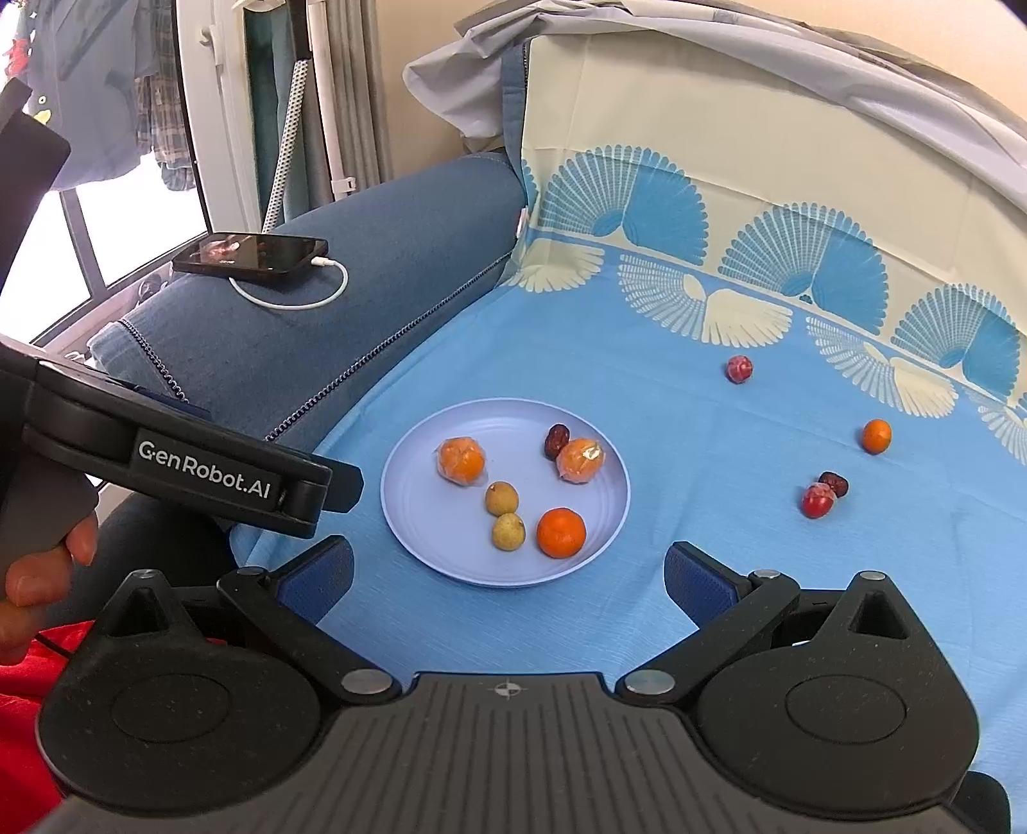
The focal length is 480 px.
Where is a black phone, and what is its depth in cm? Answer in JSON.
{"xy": [251, 252], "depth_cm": 37.8}
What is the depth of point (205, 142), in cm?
78.5
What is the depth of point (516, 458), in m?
0.42
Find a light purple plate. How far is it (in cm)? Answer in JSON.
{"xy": [437, 559], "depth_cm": 33.9}
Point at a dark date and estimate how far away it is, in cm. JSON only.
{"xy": [556, 441], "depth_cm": 41.0}
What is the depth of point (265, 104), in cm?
71.1
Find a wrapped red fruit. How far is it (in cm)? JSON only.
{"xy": [740, 369], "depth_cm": 49.1}
